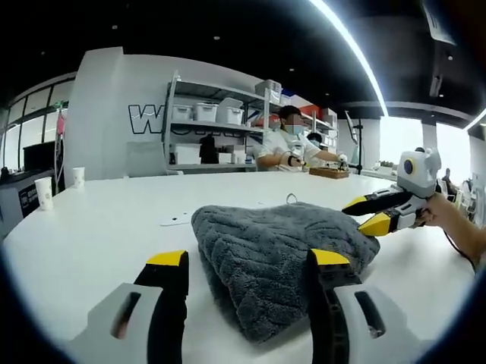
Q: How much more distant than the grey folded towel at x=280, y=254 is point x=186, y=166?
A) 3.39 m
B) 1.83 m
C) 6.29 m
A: B
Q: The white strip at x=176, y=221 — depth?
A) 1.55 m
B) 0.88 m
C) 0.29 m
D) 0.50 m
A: C
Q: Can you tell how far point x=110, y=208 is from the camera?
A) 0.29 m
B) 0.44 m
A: A
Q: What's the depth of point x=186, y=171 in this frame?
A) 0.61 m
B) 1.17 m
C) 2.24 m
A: C
